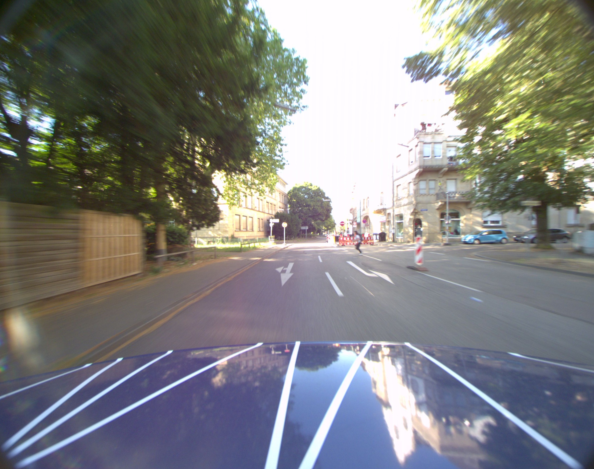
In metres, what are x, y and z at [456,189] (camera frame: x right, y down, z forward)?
(18.27, -5.17, 24.19)

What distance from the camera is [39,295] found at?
4.08m

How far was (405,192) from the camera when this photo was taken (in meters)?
26.4

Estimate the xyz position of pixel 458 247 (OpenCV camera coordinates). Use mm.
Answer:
(15882, 1245, 20845)

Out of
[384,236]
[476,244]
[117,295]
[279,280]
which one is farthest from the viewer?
[384,236]

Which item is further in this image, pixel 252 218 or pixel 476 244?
pixel 252 218

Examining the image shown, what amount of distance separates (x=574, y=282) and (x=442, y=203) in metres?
18.4

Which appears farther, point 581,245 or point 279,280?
point 581,245

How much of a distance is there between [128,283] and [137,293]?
2.75 ft

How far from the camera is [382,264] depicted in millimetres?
11027

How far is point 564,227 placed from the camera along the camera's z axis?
2321cm

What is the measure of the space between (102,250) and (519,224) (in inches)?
1366

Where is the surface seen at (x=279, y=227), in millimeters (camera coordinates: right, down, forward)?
(-3593, -1489, 44397)

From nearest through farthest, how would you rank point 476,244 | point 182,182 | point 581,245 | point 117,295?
1. point 117,295
2. point 182,182
3. point 581,245
4. point 476,244

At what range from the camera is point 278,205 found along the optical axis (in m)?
55.3

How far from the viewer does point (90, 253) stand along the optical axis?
5014 mm

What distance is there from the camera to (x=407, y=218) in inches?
1021

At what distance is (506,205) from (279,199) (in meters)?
46.8

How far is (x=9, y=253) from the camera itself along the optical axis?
366 cm

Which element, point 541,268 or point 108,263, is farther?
point 541,268

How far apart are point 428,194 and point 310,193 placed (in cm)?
3926

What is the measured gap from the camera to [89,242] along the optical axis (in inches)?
197

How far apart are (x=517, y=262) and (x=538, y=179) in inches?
306
